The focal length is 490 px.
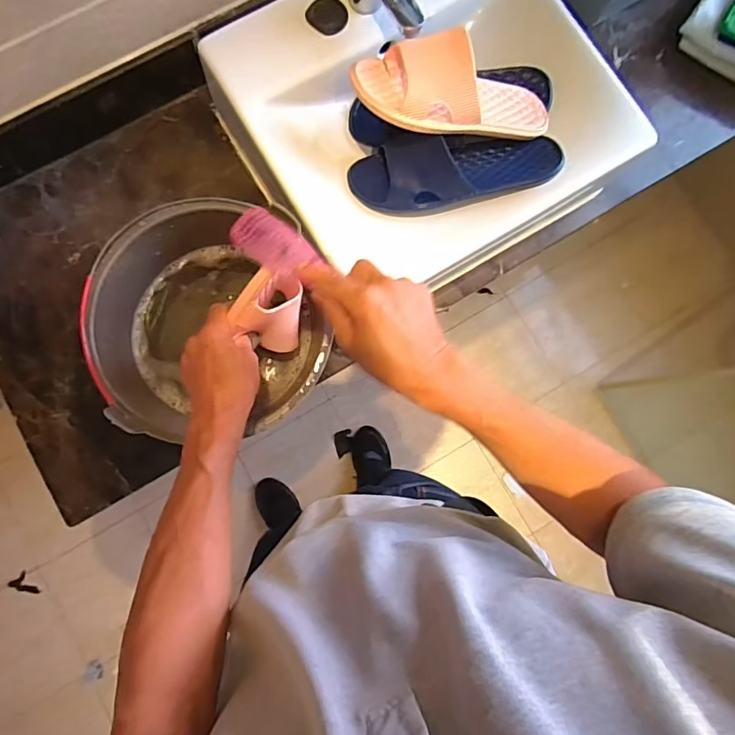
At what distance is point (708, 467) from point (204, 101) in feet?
5.314

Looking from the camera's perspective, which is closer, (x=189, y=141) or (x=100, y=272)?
(x=100, y=272)

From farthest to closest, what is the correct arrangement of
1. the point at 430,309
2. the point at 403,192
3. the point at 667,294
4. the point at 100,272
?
1. the point at 667,294
2. the point at 403,192
3. the point at 100,272
4. the point at 430,309

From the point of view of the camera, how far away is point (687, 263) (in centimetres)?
140.8

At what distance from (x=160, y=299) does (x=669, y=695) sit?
61.3cm

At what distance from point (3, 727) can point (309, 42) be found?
1718 mm

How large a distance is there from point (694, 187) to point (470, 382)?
1.302 m

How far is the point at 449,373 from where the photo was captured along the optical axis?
425 millimetres

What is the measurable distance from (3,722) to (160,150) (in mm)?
1496

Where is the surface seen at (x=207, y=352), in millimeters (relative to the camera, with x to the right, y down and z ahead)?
(-162, -17, 475)

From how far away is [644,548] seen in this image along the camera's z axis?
0.331 m

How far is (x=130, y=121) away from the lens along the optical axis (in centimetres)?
70.8

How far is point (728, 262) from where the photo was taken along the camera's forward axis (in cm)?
136.8

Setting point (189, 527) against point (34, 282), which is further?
point (34, 282)

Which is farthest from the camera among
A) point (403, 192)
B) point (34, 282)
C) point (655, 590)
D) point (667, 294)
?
point (667, 294)

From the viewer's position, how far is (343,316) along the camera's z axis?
434mm

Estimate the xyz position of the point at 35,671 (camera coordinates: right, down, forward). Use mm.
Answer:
(-883, 798, 1255)

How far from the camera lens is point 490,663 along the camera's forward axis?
23.9cm

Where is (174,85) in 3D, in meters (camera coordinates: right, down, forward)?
(-0.295, -0.428, 0.705)

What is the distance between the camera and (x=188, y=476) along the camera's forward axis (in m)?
0.428

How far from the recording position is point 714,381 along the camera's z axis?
1451 mm

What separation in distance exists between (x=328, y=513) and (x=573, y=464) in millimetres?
232

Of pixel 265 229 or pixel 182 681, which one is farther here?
pixel 265 229
